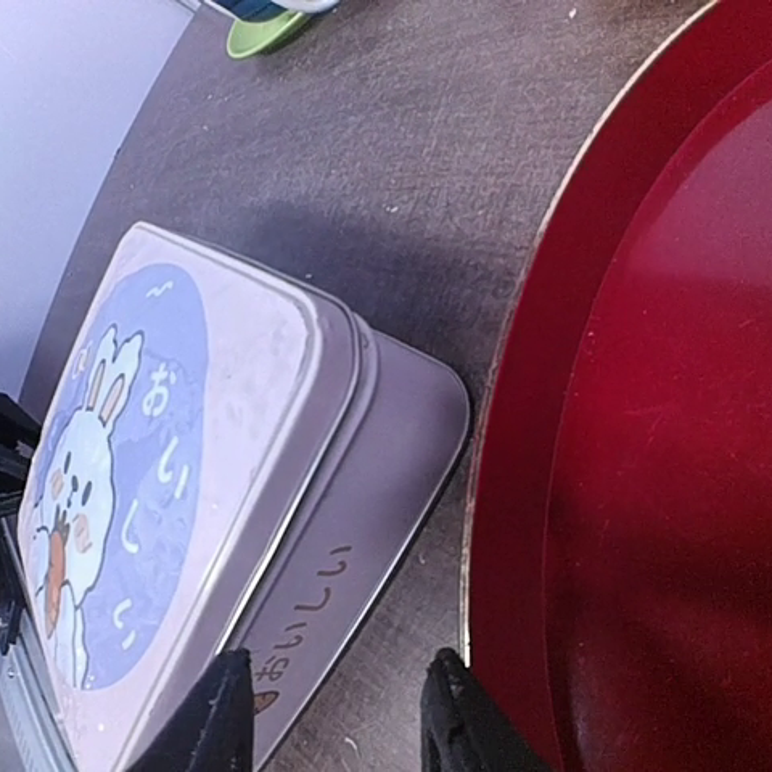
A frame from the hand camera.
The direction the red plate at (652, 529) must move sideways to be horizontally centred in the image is left.
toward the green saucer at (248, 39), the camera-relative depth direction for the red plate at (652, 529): farther
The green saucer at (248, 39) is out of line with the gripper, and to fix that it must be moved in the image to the right.
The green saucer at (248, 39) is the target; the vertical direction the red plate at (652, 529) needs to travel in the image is up.
